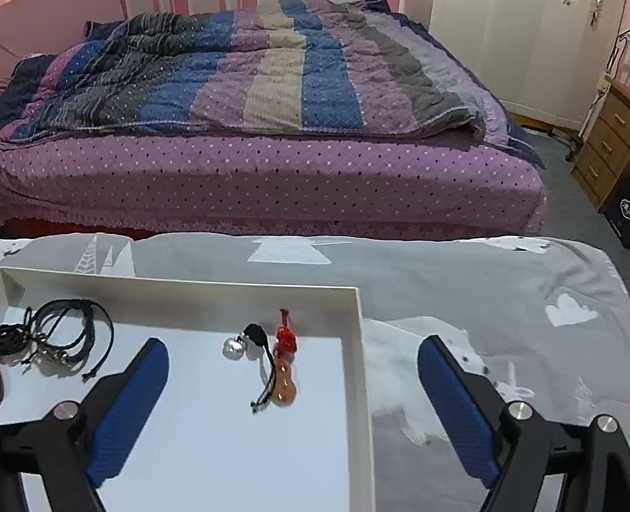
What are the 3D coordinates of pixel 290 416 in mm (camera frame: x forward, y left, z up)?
(219, 16, -110)

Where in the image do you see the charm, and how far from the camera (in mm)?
[285, 371], 235 mm

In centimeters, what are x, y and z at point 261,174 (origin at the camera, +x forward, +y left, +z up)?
(85.6, 13.5, 20.5)

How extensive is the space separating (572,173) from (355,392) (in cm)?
243.0

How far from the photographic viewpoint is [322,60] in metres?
1.15

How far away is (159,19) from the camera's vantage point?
123.1 cm

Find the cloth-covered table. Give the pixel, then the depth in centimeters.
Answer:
[488,300], 28.7 centimeters

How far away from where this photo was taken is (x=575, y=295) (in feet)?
0.97

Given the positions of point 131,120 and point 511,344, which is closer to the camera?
point 511,344

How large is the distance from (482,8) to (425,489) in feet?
7.66

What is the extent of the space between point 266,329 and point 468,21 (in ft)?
7.37

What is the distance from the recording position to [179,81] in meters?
1.01

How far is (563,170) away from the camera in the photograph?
6.047ft

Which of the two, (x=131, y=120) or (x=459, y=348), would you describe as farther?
(x=131, y=120)

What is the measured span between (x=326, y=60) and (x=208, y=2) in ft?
5.39

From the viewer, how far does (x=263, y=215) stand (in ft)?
3.10

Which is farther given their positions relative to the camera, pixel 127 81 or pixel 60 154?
pixel 127 81

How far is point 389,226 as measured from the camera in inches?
38.43

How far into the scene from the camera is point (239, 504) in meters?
0.18
